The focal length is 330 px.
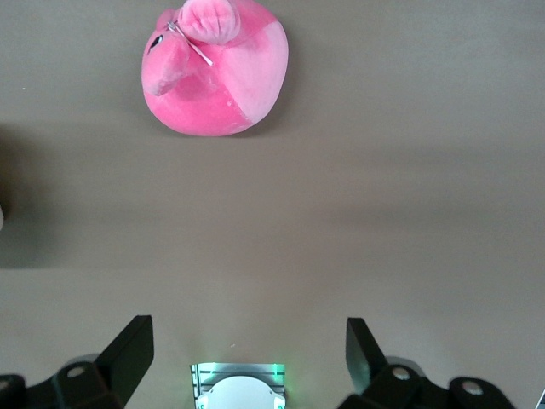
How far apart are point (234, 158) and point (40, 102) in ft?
0.973

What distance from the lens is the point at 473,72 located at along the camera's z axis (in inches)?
18.61

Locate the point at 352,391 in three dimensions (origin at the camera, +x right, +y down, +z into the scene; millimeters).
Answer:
(169, 404, 712)

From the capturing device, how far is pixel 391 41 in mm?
457

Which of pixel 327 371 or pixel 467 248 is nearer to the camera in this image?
pixel 467 248

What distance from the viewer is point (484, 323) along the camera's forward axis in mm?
644

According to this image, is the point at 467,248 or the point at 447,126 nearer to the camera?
the point at 447,126

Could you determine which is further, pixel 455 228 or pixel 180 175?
pixel 455 228

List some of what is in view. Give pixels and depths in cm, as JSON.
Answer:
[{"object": "toy", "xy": [215, 66], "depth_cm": 32.8}]

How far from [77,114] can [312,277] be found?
0.466m

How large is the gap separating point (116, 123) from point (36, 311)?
413mm

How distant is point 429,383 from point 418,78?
46.9 centimetres

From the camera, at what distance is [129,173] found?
525 mm

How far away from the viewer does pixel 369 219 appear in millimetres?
558

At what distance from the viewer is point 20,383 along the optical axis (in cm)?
14.2

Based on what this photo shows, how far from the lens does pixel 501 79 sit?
0.476 metres

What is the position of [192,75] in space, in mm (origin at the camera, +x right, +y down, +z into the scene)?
(-83, -132, 332)

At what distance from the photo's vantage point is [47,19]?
44.3cm
